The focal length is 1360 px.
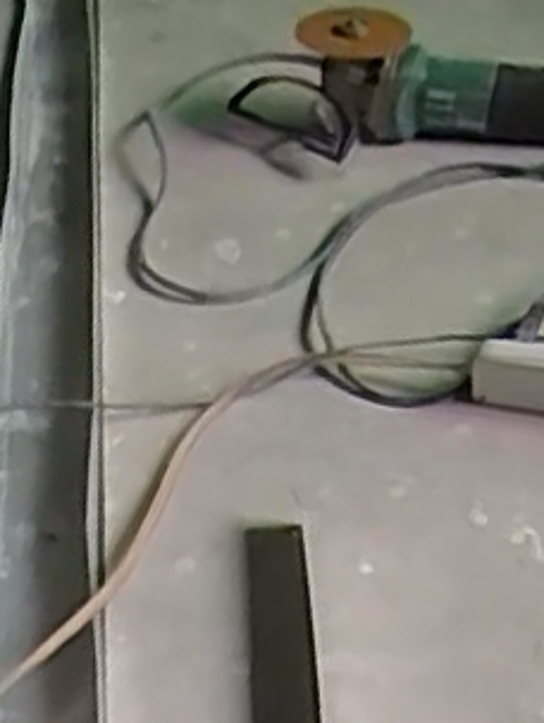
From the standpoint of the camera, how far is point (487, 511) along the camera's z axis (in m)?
0.834

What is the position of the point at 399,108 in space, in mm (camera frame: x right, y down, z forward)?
(109, -215, 1196)

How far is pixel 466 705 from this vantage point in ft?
2.341

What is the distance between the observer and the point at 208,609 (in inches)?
30.69

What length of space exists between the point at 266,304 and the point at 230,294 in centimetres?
4.3

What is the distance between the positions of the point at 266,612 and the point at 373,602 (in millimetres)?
63

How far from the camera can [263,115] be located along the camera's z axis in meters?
1.235

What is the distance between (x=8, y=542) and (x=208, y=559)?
0.148m

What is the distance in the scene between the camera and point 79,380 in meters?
0.947

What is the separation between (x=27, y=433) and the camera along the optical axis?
0.935 metres

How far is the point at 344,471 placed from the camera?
34.46 inches

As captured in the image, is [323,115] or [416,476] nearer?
[416,476]

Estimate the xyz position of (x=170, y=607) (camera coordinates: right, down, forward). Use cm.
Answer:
(-5.9, 14.3, 78.0)

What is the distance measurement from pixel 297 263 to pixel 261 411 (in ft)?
0.671

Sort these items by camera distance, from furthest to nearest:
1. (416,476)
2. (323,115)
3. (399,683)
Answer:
(323,115) > (416,476) > (399,683)

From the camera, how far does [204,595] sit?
789 mm

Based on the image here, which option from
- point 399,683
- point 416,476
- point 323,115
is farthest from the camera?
point 323,115

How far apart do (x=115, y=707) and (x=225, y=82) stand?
751 millimetres

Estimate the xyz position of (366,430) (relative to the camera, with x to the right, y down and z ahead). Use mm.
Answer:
(63, 47, 908)

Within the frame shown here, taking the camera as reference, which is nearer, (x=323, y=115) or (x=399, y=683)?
(x=399, y=683)

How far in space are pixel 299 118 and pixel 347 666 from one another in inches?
24.03

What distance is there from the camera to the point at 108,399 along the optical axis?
0.936 metres
